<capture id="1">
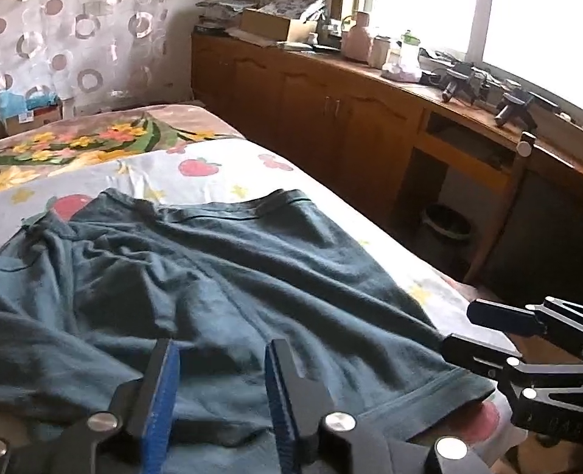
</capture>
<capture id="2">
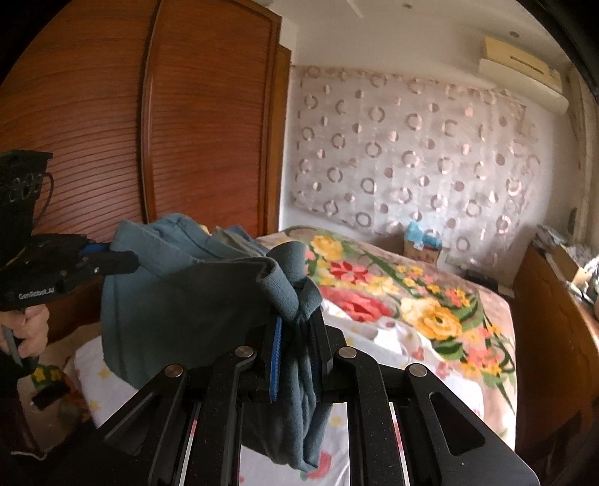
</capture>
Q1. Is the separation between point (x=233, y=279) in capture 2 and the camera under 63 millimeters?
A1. No.

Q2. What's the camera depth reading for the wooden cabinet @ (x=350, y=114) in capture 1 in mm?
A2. Somewhere near 1428 millimeters.

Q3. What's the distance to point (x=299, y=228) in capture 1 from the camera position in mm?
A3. Roughly 349 millimeters.

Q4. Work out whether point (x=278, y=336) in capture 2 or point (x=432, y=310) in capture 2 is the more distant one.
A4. The more distant is point (x=432, y=310) in capture 2.

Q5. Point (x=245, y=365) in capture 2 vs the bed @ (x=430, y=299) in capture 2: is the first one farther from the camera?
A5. No.

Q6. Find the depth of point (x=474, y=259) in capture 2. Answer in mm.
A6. Looks like 1482 millimeters.

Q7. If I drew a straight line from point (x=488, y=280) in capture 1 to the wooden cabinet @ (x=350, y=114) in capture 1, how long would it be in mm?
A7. Best guess: 884 millimeters.

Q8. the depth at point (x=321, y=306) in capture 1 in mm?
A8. The camera is 269 millimeters from point (x=321, y=306) in capture 1.

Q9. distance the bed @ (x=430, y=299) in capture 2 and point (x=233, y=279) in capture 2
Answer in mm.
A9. 1096 millimeters

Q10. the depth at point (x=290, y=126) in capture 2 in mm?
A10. Roughly 2036 millimeters.

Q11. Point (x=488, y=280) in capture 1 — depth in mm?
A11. It's 804 millimeters away.

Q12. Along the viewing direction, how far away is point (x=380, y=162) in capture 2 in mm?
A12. Somewhere near 1738 millimeters.

